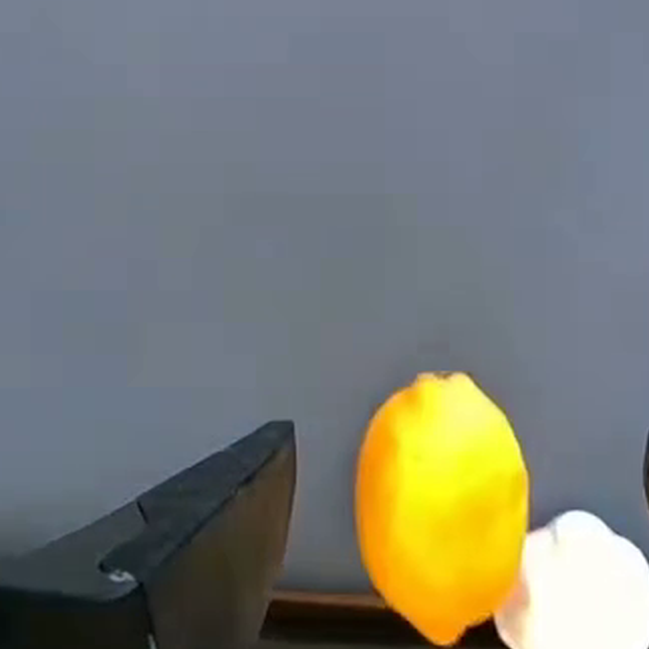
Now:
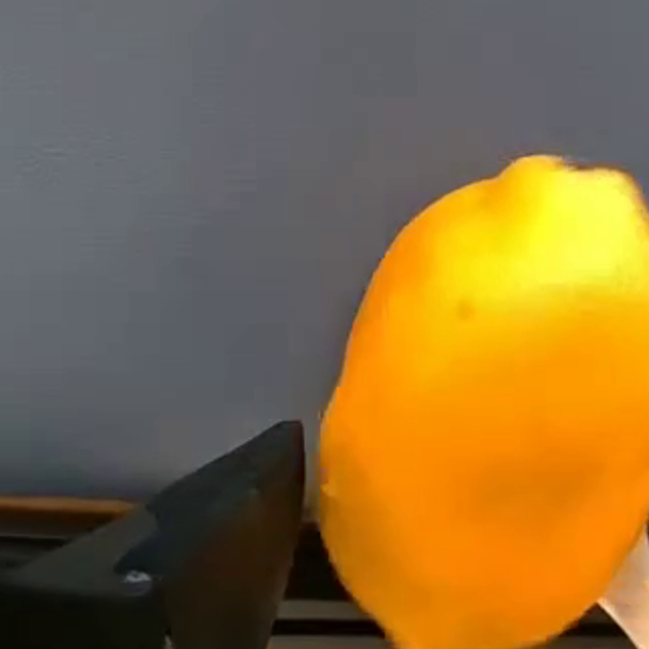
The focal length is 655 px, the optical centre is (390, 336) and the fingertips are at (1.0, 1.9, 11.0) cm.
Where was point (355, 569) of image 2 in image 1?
[398, 588]
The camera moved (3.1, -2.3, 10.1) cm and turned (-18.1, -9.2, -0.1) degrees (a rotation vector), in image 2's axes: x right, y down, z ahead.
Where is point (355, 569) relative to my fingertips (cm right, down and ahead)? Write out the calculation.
Match in image 1: (398, 588)
Lens distortion: small
With the camera's turn undone = (398, 588) rotated by (18.1, 9.2, 0.1) degrees = (501, 371)
Disparity in y = 371 - 569 = -198 px
Pixels from centre = 371 - 336 = 35 px
Depth = (focal length * move down - pixels from centre * move ahead) / disparity = (655 * (-2.3) - 35 * 10.1) / (-198) = (-1506.5 - 353.5) / (-198) = -1860 / (-198) = 9.4 cm
Right of the camera = (x - centre x) * depth / focal length = (355 - 390) * 9.4 / 655 = -0.5 cm
Down from the camera = (y - centre y) * depth / focal length = (569 - 336) * 9.4 / 655 = 3.3 cm
From the fingertips = (right, down, depth) - fingertips = (-0.5, 3.3, 9.4) - (1.0, 1.9, 11.0) = (-1.5, 1.4, -1.6) cm
Would the fingertips close on that exact spot? yes
